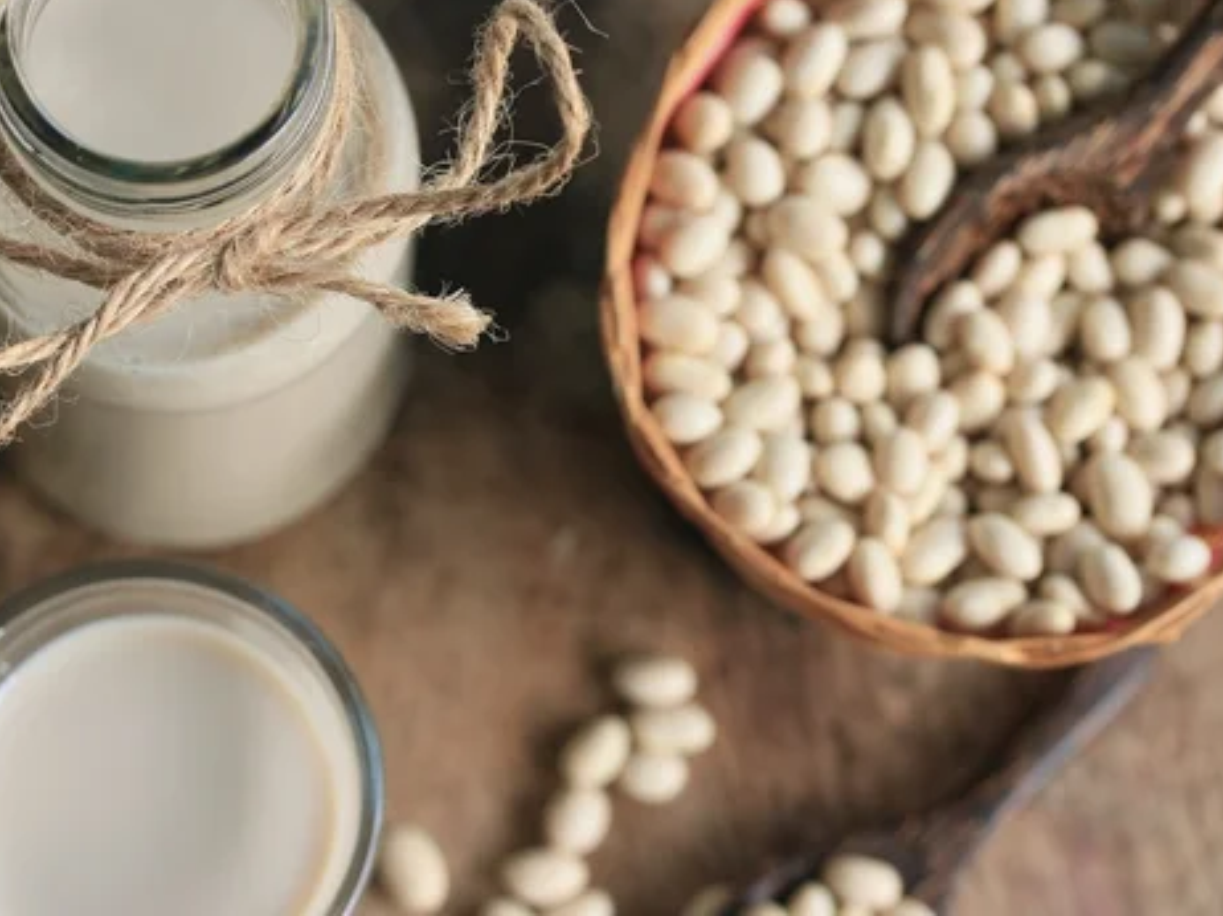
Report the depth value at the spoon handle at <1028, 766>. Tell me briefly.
Its depth is about 56.2 centimetres.
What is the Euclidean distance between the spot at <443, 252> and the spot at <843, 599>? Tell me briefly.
I get 10.3 centimetres.
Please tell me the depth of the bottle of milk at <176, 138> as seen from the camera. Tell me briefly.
About 46.6 centimetres.
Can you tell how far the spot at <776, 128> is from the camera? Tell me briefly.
Roughly 56.1 centimetres.
